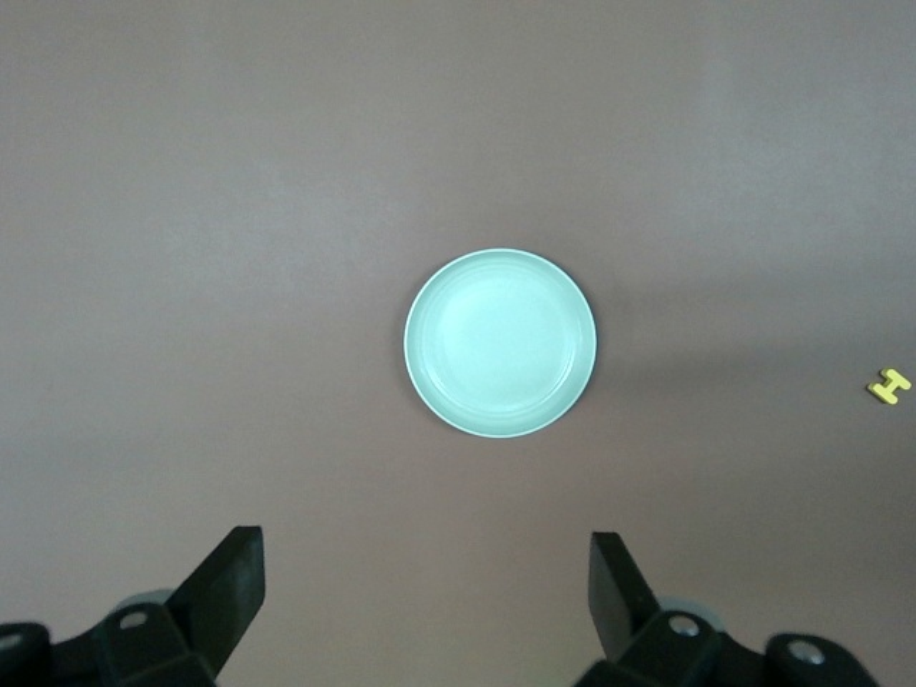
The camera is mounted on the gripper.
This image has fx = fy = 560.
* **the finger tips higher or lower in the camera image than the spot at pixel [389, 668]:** Higher
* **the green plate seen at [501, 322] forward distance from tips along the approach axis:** 43.8 cm
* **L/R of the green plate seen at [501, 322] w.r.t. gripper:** Right
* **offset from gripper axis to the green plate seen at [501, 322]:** Right by 5.2 cm, up by 5.3 cm
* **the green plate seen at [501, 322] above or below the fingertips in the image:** Above
